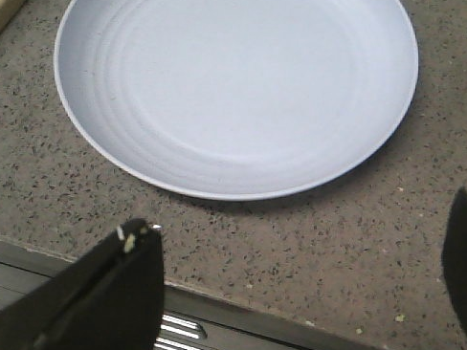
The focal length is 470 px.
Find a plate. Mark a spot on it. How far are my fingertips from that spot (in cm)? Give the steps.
Where the fingertips would meet: at (302, 249), depth ≈ 11.7 cm
Plate: at (234, 61), depth ≈ 32.5 cm
Ahead = object depth - fingertip depth = 32.5 - 11.7 = 20.8 cm
Right of the fingertips ≈ -4.2 cm
Down from the fingertips ≈ -7.2 cm
Straight-line distance = √(ahead² + right² + down²) = √(20.8² + (-4.2)² + (-7.2)²) = 22.4 cm
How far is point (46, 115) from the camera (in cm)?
29.8
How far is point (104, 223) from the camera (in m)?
0.263
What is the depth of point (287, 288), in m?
0.249
